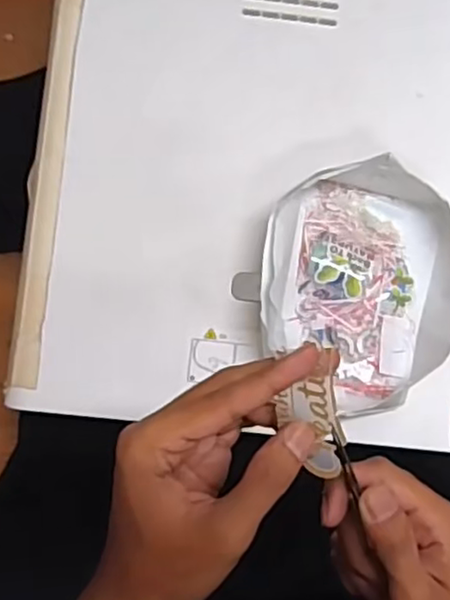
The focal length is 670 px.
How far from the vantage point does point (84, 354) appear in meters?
0.56

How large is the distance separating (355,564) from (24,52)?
2.286 ft

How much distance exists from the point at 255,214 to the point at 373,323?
0.14 m

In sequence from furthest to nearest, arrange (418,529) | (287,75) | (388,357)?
(287,75)
(388,357)
(418,529)

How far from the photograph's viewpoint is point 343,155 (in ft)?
1.94

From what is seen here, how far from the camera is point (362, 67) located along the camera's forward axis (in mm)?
604

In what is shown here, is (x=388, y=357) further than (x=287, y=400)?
Yes

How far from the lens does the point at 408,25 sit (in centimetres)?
60.9

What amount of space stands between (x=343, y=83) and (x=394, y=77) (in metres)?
0.04

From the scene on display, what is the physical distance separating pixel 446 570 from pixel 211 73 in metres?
0.45

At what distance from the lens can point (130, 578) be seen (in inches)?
11.89

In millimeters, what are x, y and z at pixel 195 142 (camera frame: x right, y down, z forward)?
(-24, -131, 593)

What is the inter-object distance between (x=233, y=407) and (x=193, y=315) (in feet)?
0.88

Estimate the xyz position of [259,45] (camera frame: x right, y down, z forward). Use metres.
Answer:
(0.032, -0.216, 0.609)

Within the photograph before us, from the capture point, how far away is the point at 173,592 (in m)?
0.30

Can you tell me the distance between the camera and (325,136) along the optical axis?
594mm

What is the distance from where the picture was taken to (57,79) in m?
0.61

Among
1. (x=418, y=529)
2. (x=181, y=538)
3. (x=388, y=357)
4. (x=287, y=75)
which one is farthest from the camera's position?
(x=287, y=75)

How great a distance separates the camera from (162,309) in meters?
0.57

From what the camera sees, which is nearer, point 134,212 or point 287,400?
point 287,400

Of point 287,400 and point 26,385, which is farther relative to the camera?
point 26,385

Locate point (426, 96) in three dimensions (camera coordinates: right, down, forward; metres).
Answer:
(0.176, -0.175, 0.595)

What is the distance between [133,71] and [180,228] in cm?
14.1
